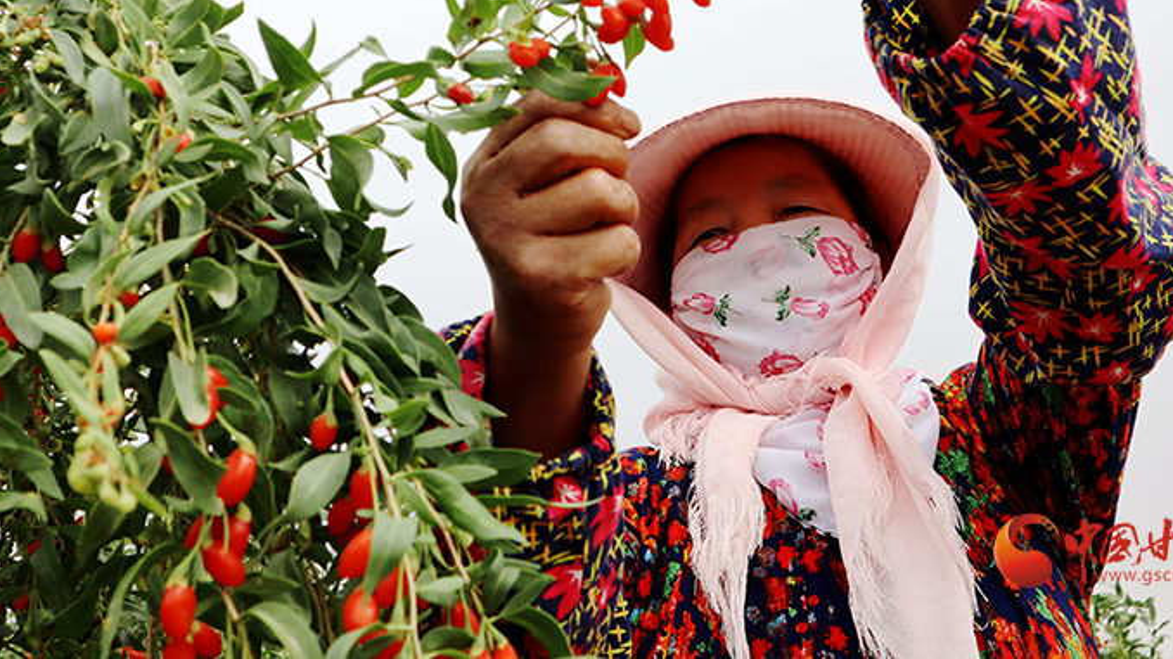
* **distance camera to the pink sun hat:** 99.1 cm.
* **estimated depth of the floral face mask:** 90.1 cm.
